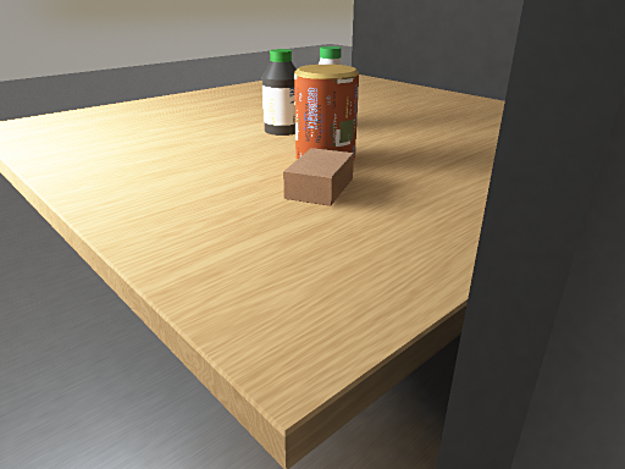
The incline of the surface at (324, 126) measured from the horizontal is 90°.
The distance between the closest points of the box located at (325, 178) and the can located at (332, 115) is 12 millimeters.
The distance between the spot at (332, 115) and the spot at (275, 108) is 164 millimeters.
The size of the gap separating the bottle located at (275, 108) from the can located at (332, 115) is 82 millimeters.
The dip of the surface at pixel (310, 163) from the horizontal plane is 0°.
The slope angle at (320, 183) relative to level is 90°.
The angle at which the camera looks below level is 28°.
